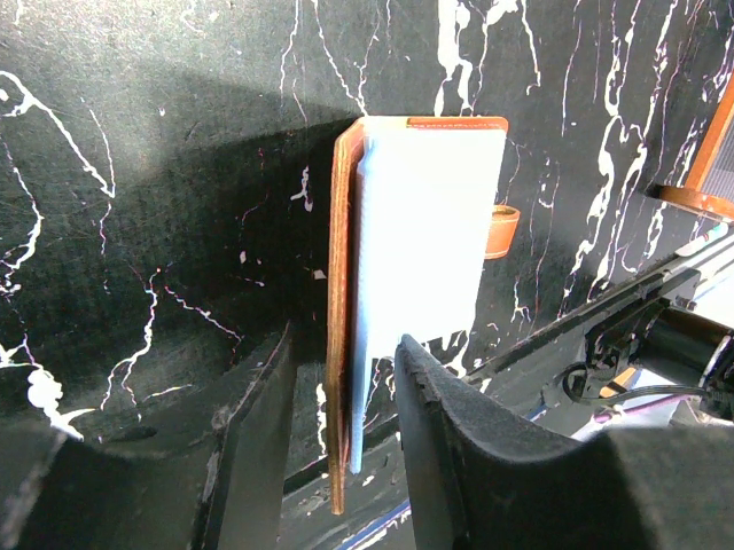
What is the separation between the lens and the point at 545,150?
0.849 ft

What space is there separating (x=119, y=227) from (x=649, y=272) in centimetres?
42.3

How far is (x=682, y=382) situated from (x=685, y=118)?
0.211 m

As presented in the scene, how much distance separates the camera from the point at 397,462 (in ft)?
0.931

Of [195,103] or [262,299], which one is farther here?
[262,299]

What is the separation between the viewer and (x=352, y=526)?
27.8 cm

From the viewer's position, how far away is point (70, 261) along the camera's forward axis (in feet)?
0.433

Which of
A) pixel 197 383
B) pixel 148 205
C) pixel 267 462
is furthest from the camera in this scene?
pixel 197 383

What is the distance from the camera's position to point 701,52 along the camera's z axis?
1.093 feet

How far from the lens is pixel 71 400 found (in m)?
0.146

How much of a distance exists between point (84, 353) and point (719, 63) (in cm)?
43.7

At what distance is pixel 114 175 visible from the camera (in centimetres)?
13.1

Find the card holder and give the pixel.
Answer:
(342,287)

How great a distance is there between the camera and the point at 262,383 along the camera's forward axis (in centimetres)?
9.9

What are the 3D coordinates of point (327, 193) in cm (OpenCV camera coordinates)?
(-1.4, -3.0, 17.9)

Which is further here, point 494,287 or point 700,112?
point 700,112

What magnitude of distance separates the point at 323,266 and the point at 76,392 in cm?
9.3

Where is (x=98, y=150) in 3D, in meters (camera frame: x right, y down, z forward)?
(-0.070, -0.033, 0.127)
